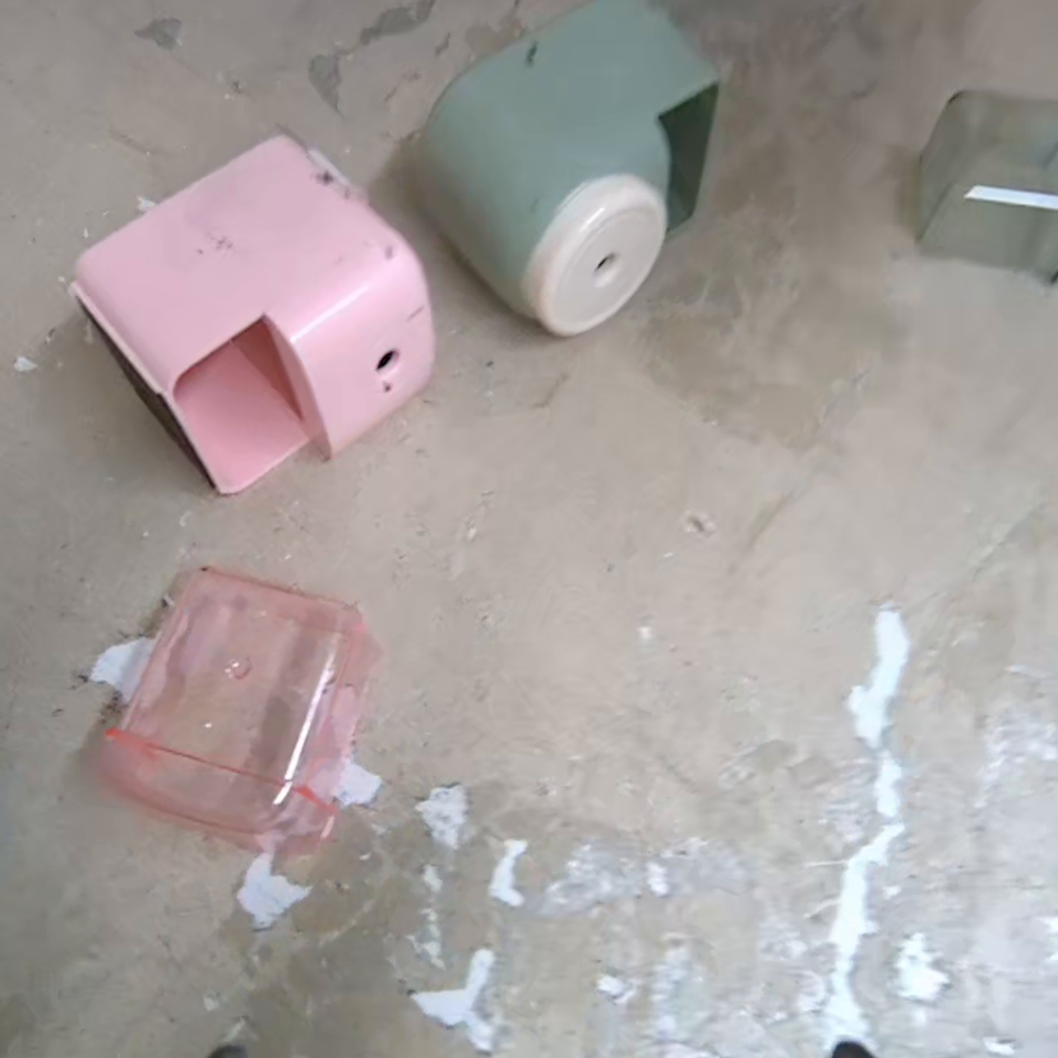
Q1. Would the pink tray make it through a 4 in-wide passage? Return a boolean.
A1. true

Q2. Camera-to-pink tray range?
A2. 9.5 in

